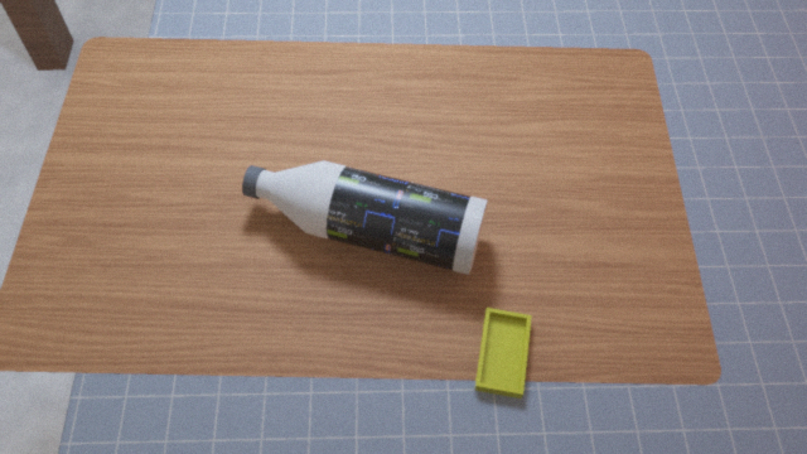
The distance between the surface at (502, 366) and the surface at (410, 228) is 14.4 centimetres.
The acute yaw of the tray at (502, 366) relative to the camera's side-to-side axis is 79 degrees.
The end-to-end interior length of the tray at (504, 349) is 6.8 centimetres.
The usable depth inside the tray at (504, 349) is 0.8 centimetres.
